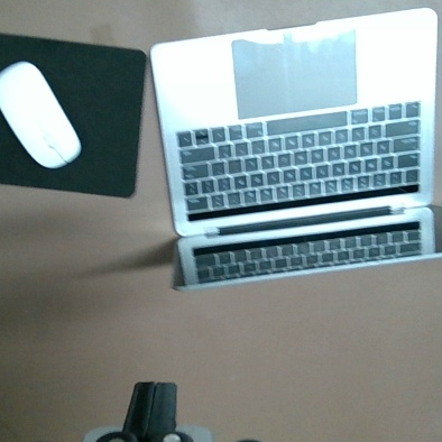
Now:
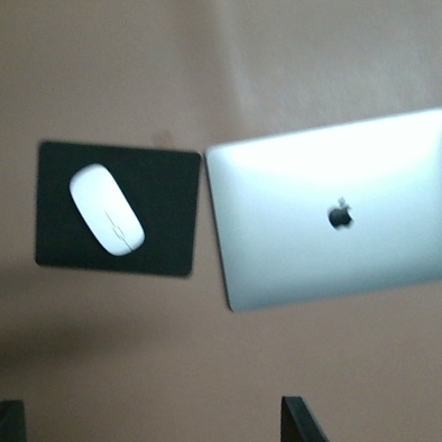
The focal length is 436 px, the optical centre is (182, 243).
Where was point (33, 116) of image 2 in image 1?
out of view
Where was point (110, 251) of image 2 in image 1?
[42, 164]
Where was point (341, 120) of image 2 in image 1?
[308, 18]
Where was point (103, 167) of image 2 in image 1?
[32, 65]
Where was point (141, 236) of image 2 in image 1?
[78, 147]
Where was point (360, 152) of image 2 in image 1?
[328, 57]
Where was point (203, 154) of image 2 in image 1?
[148, 53]
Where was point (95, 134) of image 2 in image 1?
[22, 23]
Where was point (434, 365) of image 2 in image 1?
[392, 299]
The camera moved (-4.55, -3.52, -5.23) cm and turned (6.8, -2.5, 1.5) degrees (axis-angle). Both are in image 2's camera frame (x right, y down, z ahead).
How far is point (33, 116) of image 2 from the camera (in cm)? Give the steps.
Same point in image 1: out of view, so can't triangulate
Depth ≈ 53.5 cm
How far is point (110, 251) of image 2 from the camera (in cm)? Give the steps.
Same point in image 1: (42, 164)
Lens distortion: small
Corrected for the turn = (42, 164) rotated by (-6.8, 2.5, -1.5) degrees = (63, 221)
Parallax in x = 63 − 110 = -47 px
Pixels from centre = 63 − 182 = -119 px
Depth = (focal length × move right − pixels from centre × move ahead) / parallax = (436 × (-4.55) − (-119) × (-5.23)) / (-47) = (-1983.8 − 622.37) / (-47) = -2606.17 / (-47) = 55.5 cm
